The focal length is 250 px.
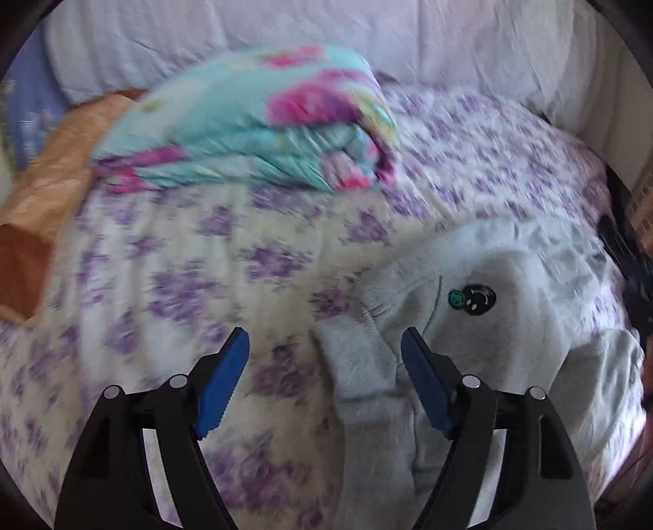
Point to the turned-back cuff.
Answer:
[359,358]

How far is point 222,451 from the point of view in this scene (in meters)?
0.149

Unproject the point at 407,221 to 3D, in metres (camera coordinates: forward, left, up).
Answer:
(0.287, -0.101, 0.056)

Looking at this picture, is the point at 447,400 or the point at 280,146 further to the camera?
the point at 280,146

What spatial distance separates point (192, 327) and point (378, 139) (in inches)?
10.54

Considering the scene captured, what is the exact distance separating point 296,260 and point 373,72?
0.543 m

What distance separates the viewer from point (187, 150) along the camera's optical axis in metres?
0.231

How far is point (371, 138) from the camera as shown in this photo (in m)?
0.241

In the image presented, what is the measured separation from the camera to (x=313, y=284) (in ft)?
0.783

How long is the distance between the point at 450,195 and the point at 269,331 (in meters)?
0.293

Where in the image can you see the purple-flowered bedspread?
(163,285)

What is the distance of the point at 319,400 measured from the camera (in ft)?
0.594

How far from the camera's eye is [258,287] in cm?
23.2

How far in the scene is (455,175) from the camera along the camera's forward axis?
0.335 metres

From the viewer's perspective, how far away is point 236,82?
0.943ft

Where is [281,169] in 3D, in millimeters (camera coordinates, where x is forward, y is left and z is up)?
(253, 46, 106)

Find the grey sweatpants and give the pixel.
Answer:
(482, 325)

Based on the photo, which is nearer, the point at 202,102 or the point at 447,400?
the point at 447,400

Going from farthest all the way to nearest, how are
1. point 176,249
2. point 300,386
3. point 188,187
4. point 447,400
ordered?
point 188,187
point 176,249
point 300,386
point 447,400

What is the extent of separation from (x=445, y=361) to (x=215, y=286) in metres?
0.211
